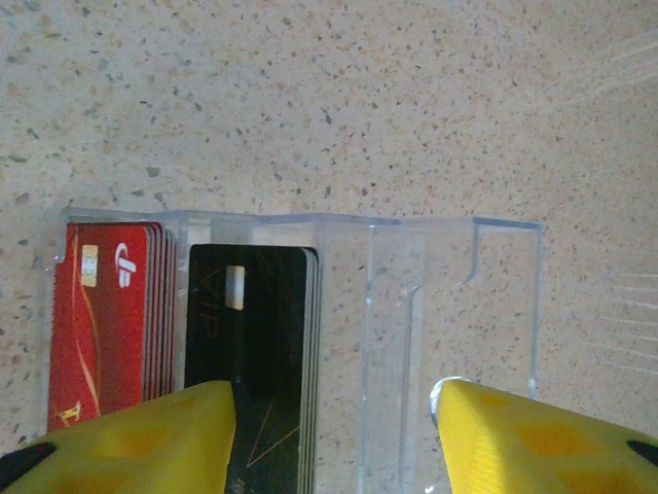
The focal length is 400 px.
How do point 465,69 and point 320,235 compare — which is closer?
point 320,235

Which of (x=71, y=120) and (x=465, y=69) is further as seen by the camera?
(x=465, y=69)

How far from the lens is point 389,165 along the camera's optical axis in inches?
7.76

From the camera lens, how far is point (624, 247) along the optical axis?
0.342 metres

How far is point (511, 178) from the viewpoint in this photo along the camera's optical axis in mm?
252

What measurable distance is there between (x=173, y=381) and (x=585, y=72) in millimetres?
350

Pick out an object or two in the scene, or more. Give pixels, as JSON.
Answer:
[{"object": "clear plastic rack", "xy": [409, 340]}]

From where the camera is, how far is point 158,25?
5.48 inches

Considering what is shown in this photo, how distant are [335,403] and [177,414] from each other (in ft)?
0.393

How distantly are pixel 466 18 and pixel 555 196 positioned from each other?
135mm

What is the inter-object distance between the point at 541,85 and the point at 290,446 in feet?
0.923

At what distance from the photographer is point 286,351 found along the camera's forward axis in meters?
0.087

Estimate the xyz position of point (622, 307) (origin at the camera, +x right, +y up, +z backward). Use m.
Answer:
(0.251, -0.048, -0.342)

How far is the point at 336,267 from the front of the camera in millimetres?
182

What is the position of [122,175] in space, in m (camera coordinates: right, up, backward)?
(-0.070, 0.025, -0.134)

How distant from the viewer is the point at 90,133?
0.423 ft

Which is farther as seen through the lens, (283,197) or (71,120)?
(283,197)

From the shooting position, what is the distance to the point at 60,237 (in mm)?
125
